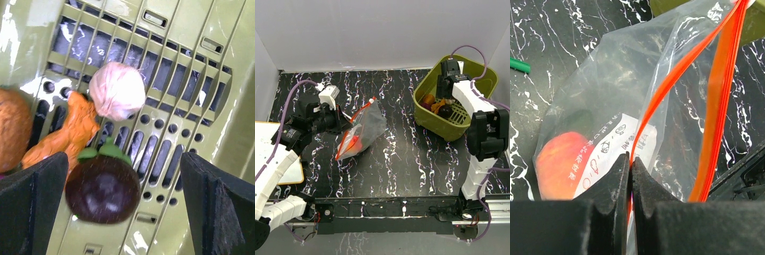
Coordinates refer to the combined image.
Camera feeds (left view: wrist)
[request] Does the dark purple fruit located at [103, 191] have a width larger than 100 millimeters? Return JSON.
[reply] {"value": false}
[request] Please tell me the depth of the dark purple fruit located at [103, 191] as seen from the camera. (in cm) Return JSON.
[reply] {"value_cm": 17.9}
